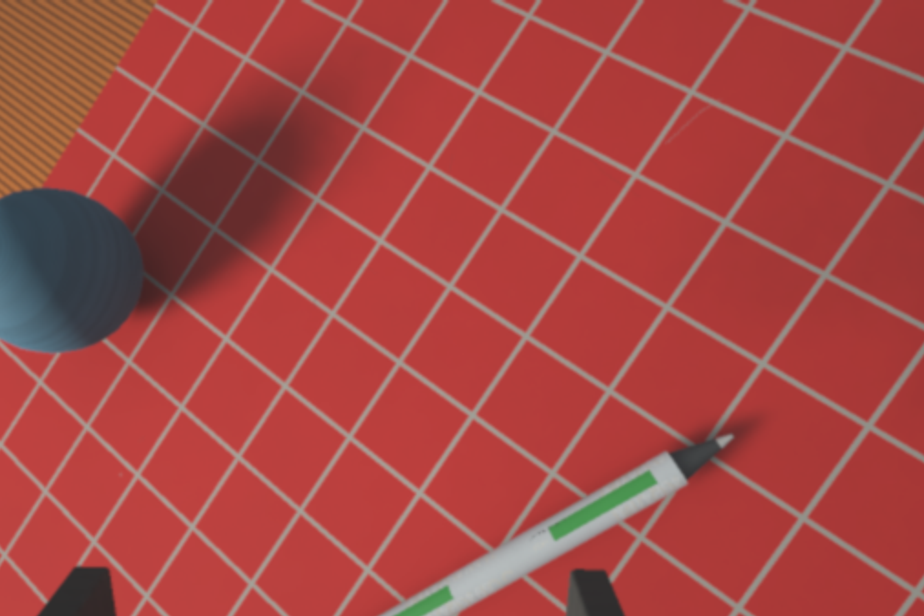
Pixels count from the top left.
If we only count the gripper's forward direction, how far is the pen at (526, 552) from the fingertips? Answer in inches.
1.4
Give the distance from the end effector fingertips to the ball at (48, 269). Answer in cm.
10.6
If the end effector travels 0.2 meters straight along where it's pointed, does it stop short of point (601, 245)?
no
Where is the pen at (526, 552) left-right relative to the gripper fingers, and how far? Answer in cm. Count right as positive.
3.5
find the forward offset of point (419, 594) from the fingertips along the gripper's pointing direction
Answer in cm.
4.0
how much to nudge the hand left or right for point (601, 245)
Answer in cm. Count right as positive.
5.5
